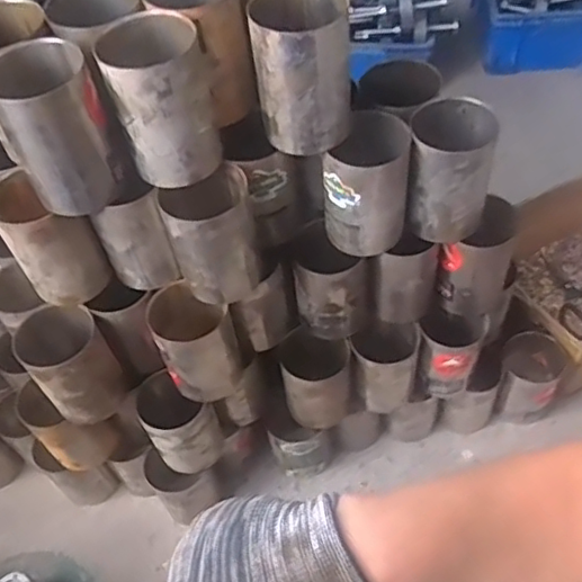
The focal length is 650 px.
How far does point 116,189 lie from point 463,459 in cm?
66.3

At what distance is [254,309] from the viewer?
794 mm

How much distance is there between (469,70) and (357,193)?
1122mm

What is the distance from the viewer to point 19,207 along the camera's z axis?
2.383 ft

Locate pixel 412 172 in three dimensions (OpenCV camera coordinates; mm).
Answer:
(131, -125, 723)

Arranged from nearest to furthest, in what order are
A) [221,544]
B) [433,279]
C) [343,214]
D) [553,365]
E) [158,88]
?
1. [221,544]
2. [158,88]
3. [343,214]
4. [433,279]
5. [553,365]

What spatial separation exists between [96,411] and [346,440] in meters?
0.396

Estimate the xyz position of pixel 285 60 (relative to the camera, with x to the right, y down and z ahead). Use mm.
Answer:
(-5, -204, 613)

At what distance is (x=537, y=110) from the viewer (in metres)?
1.671

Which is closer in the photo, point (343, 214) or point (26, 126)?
point (26, 126)

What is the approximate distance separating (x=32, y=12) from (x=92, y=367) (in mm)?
365

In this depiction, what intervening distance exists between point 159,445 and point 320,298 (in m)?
0.292

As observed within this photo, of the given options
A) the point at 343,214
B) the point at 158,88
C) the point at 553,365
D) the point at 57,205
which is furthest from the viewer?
the point at 553,365

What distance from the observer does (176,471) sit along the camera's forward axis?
2.902 ft

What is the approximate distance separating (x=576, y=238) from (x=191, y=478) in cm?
83.2

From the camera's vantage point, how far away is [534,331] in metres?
0.998

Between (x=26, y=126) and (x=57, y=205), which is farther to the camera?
(x=57, y=205)

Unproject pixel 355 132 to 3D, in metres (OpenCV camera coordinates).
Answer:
(0.071, -0.173, 0.747)

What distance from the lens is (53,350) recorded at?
775 mm

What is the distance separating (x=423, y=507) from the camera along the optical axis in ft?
1.148

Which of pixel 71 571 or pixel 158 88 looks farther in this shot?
pixel 71 571

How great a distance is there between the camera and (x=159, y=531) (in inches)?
37.60

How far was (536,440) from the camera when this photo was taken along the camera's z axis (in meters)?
1.005
